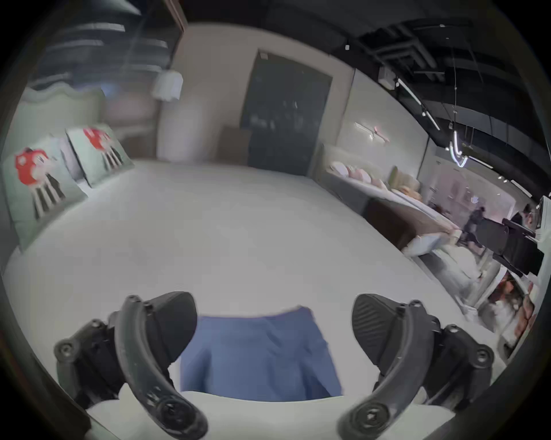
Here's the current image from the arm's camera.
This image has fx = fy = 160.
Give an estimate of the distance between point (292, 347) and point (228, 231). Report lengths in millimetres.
About 341 mm
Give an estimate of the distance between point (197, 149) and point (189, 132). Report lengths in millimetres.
About 305 mm
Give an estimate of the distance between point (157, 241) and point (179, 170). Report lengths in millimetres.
About 713 mm
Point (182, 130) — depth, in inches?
About 80.7 in
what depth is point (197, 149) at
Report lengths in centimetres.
About 229.1 cm
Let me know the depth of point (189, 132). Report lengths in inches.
About 83.3 in
